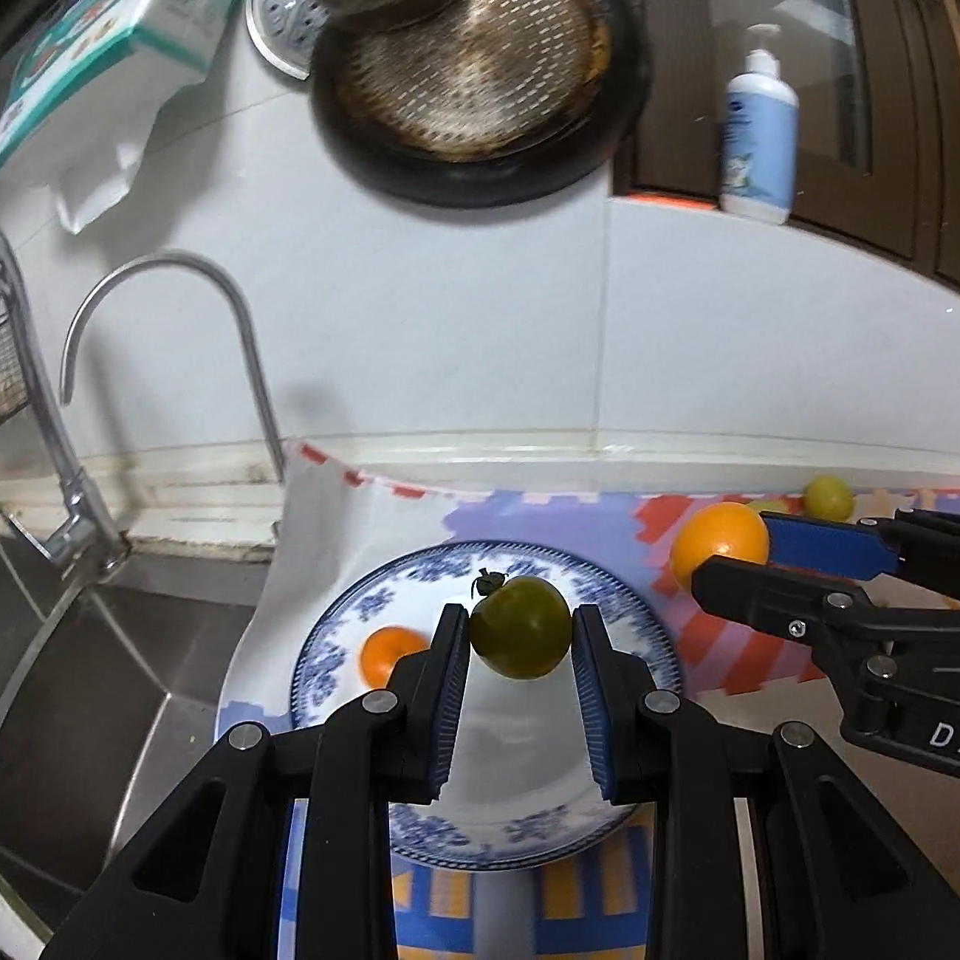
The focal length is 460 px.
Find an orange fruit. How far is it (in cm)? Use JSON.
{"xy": [732, 531], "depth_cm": 13.5}
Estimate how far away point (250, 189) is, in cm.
23.6
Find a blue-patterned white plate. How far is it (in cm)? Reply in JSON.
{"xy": [518, 801], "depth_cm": 17.9}
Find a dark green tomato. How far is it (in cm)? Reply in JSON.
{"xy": [518, 628], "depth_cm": 11.2}
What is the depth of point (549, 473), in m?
0.368
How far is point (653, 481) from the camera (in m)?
0.371
